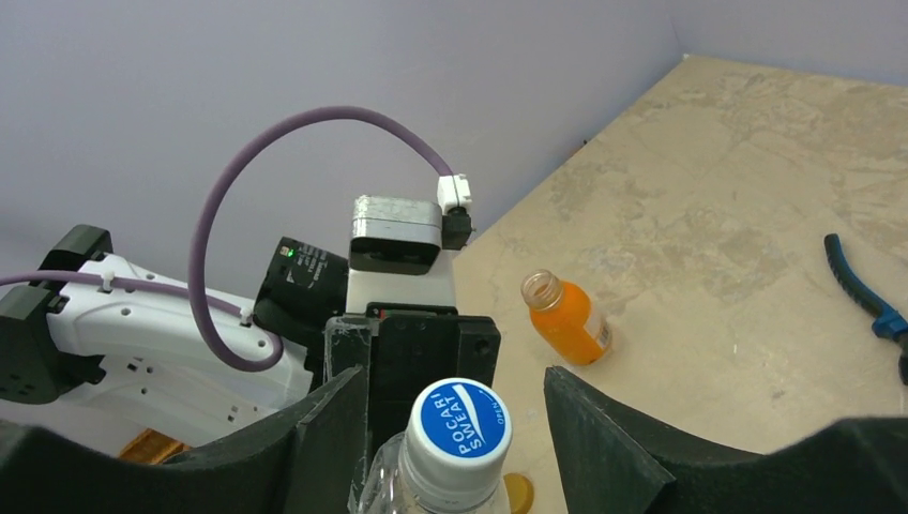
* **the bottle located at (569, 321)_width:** 6.2 cm.
